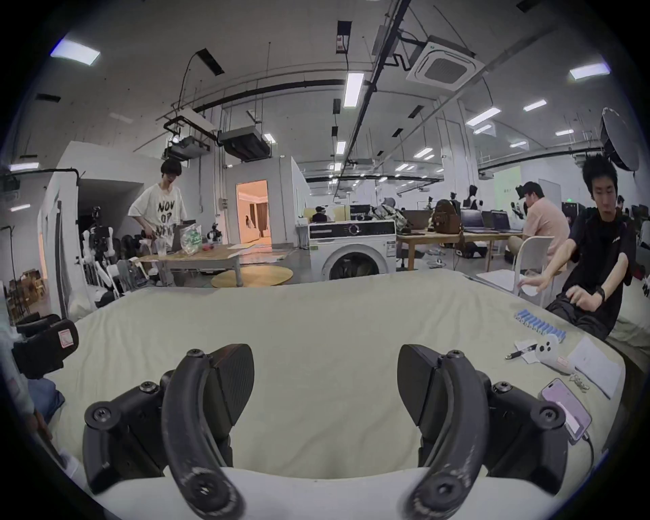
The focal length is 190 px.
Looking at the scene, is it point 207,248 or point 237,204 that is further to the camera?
point 237,204

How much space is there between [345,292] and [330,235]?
20.90 inches

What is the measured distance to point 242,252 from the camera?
3.733ft

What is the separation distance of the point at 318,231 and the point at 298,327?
797 millimetres

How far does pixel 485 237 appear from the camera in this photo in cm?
120.6

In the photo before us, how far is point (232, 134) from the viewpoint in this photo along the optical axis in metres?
4.054

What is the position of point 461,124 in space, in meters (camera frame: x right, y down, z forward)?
(4.669, -4.655, 4.394)

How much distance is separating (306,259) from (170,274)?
3.379 meters

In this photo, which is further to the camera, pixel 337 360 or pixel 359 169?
pixel 359 169

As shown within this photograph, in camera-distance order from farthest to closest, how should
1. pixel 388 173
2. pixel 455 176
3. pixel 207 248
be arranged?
pixel 388 173
pixel 455 176
pixel 207 248

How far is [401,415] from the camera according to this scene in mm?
221

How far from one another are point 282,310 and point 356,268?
0.758 meters

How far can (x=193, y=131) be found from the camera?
389.5 cm

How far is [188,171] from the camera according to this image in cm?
460.7

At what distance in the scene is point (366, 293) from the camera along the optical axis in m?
0.757

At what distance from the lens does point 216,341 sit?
452 mm

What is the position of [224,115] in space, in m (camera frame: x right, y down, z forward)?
(-3.261, -4.704, 4.561)

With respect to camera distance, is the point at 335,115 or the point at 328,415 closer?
the point at 328,415

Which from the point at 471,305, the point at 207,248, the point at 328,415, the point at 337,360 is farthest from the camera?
the point at 207,248

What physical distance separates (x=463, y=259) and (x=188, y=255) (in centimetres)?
441.9

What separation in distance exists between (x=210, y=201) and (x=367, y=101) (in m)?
5.206

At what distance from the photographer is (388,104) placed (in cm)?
525.1

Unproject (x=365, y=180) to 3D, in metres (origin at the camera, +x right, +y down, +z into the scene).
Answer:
(1.655, -3.273, 7.349)
